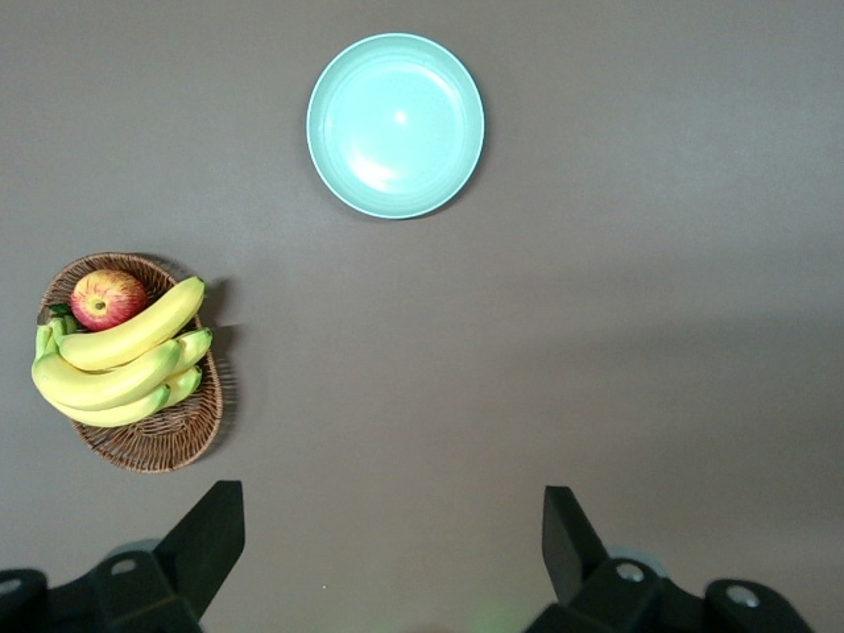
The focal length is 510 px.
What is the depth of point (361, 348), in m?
0.634
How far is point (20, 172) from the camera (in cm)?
61.6
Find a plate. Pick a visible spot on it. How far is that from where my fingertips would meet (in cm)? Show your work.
Where the fingertips would meet: pixel (394, 515), depth ~ 16.4 cm
Plate: pixel (393, 108), depth ~ 58.2 cm
Ahead = object depth - fingertip depth = 58.2 - 16.4 = 41.8 cm
Right of the fingertips ~ -2.7 cm
Down from the fingertips ~ -30.6 cm
Straight-line distance = sqrt(ahead**2 + right**2 + down**2) = sqrt(41.8**2 + (-2.7)**2 + (-30.6)**2) = 51.9 cm
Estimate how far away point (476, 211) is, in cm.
60.1
